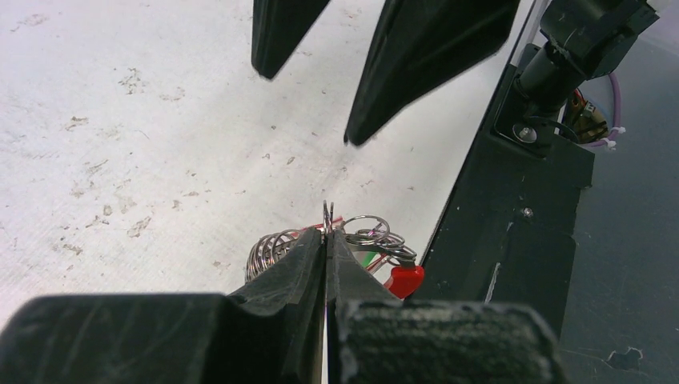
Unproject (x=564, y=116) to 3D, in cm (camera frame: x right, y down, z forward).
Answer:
(29.6, -10.4, 44.7)

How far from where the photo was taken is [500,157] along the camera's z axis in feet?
1.29

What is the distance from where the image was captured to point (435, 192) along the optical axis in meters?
0.36

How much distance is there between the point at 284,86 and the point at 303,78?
26 millimetres

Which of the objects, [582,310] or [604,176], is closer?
[582,310]

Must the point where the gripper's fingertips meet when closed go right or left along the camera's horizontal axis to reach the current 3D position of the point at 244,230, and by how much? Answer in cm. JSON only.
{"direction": "left", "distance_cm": 7.7}

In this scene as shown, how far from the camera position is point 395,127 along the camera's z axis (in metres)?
0.39

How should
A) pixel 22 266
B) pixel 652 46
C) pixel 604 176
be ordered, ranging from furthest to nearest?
pixel 652 46
pixel 604 176
pixel 22 266

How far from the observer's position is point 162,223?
29.7 centimetres

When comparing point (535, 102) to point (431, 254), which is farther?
point (535, 102)

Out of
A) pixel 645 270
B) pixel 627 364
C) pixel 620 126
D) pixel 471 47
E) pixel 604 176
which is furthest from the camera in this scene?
pixel 620 126

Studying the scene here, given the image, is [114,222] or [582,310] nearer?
[114,222]

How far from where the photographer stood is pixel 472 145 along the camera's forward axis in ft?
1.30

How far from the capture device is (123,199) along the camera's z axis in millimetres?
302

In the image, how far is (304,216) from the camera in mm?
321

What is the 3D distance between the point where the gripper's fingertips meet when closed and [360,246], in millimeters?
21

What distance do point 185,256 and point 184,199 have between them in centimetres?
5.4

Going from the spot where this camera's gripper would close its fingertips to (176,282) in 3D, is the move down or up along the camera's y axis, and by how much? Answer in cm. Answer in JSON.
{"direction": "down", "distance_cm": 5.2}

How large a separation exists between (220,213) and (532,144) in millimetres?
354

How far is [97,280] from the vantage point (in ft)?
0.88

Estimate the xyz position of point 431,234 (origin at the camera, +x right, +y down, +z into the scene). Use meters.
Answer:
(0.091, 0.036, 0.334)

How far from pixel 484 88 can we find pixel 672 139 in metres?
0.26

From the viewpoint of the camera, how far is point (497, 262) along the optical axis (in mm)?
330

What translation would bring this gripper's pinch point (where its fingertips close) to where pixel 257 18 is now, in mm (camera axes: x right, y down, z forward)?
(-31, -97, 4)

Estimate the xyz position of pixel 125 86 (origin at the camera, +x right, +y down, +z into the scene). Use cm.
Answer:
(-22.2, -11.6, 35.9)

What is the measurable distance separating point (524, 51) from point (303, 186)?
38.4 centimetres

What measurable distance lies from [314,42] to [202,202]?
251 mm
